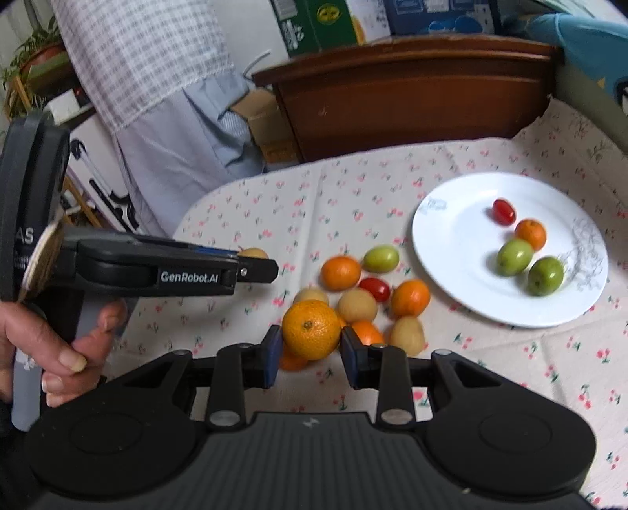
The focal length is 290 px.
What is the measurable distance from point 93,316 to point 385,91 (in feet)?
1.466

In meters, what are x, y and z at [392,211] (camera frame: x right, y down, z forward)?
(0.091, -0.057, 0.311)

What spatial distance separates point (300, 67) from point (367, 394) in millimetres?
429

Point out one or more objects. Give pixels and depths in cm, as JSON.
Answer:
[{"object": "white plate", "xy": [463, 274], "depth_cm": 21.6}]

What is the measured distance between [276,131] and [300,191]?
0.301 meters

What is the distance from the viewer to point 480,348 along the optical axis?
177mm

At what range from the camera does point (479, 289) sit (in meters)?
0.201

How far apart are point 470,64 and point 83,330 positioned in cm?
51.4

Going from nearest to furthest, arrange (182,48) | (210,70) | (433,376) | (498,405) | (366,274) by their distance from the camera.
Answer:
(498,405) → (433,376) → (366,274) → (182,48) → (210,70)

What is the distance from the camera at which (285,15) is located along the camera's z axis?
315 millimetres

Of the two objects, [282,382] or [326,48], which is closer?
[282,382]

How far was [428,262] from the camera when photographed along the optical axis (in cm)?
23.1

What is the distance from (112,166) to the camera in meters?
0.683

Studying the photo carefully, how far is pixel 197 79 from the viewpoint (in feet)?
1.733

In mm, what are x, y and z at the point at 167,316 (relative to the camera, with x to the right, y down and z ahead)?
(-161, 59, 297)

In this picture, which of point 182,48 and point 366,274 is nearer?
point 366,274

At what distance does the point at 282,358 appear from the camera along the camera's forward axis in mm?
197

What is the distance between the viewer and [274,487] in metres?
0.038
